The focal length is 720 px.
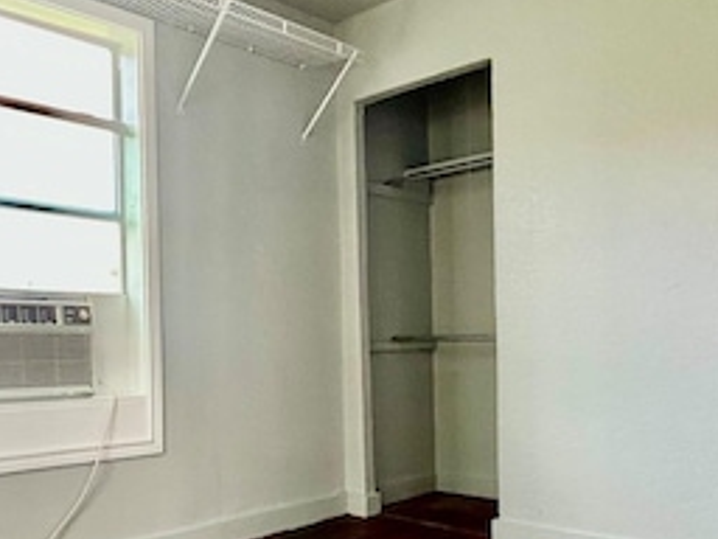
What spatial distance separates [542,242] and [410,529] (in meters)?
1.32

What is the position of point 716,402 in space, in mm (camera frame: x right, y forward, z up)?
(1126, 2507, -463)

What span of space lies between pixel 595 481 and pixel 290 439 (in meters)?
1.24

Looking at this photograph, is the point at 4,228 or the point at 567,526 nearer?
the point at 4,228

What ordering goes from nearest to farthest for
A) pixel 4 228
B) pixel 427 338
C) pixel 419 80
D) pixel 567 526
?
pixel 4 228, pixel 567 526, pixel 419 80, pixel 427 338

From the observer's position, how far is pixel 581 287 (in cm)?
282

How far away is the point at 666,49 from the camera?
2735 millimetres

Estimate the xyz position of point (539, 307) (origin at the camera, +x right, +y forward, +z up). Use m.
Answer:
(0.66, 2.90, -0.18)

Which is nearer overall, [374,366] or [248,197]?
[248,197]

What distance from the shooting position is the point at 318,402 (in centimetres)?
330

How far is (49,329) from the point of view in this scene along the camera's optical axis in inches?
88.0

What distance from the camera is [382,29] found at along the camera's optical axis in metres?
3.47

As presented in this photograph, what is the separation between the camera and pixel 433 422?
404cm

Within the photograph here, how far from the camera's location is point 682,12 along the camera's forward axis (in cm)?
271

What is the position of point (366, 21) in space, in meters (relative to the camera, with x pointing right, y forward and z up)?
(-0.02, 3.53, 1.09)

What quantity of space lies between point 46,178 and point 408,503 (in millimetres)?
2356

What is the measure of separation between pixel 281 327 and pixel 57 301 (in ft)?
3.65

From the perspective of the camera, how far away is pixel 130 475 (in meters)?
2.46

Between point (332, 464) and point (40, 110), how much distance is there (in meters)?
1.99

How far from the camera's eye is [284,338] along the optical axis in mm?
3172

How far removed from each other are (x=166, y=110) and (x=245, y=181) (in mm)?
450

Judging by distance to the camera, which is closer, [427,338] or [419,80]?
[419,80]

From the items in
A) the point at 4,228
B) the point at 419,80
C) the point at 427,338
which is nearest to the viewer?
the point at 4,228
